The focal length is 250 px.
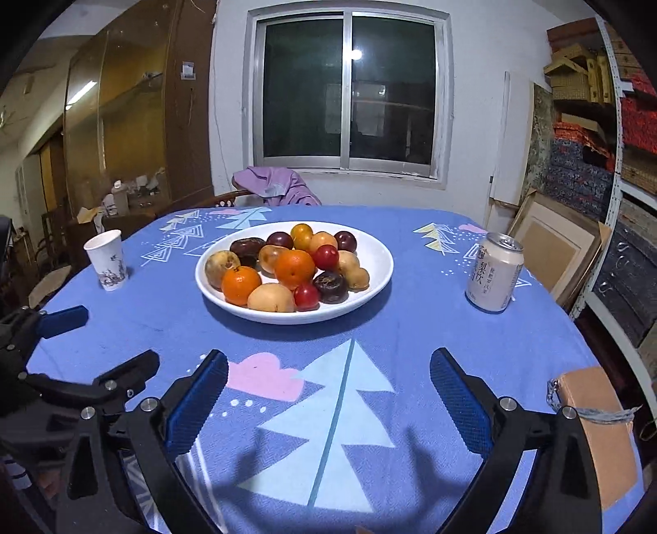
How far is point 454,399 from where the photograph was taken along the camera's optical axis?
8.4cm

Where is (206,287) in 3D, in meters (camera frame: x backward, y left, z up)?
(-0.260, 0.139, -0.008)

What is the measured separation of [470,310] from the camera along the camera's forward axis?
28.6cm

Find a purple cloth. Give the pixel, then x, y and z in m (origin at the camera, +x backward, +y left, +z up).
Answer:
(273, 187), at (-1.088, 0.259, 0.426)

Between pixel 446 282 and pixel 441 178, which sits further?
pixel 441 178

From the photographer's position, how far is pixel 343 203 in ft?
4.631

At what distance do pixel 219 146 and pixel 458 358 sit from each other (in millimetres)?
1575

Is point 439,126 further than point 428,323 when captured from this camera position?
Yes

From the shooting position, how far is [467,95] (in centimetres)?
94.9

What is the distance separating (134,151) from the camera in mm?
971

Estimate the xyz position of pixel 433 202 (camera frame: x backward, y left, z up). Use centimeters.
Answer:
(-132.0, -59.2, 44.5)

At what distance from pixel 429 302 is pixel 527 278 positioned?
234mm

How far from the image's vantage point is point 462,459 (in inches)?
5.20

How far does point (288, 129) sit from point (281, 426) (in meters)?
1.580

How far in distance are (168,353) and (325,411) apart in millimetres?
168

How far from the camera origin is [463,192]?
4.123 feet

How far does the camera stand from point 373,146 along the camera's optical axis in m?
1.320

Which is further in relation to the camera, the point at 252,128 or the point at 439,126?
the point at 252,128
